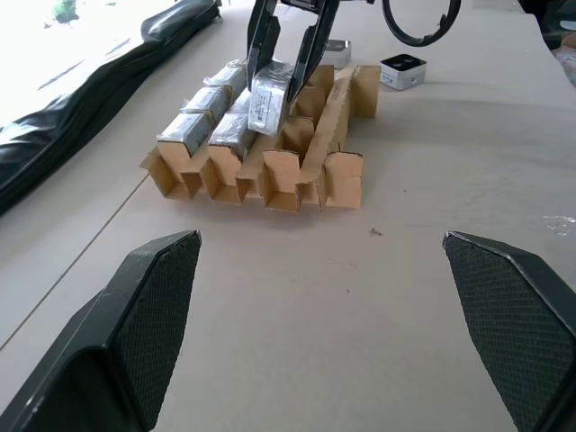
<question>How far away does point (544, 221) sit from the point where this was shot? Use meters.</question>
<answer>approx. 0.232 m</answer>
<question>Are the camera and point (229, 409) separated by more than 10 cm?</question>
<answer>yes</answer>
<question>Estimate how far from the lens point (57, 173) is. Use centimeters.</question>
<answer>approx. 33.1 cm</answer>
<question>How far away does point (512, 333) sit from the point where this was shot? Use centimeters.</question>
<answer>approx. 7.3 cm</answer>
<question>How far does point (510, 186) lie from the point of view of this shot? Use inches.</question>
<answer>approx. 10.2 in</answer>
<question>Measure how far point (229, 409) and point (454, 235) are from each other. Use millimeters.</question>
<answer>approx. 133 mm</answer>
